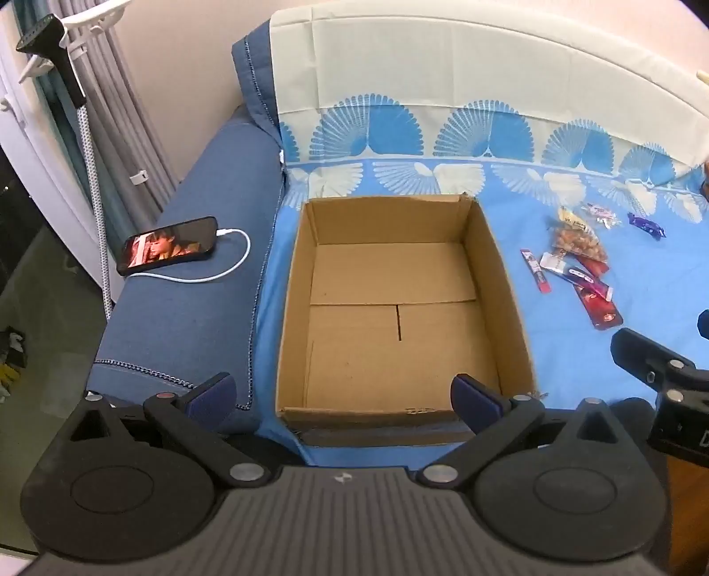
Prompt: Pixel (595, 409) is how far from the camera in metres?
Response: Around 0.075 m.

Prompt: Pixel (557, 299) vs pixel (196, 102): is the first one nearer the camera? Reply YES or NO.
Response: YES

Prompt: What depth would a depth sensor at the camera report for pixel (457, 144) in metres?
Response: Looks like 0.709 m.

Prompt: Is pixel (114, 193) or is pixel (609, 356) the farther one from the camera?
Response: I'd go with pixel (114, 193).

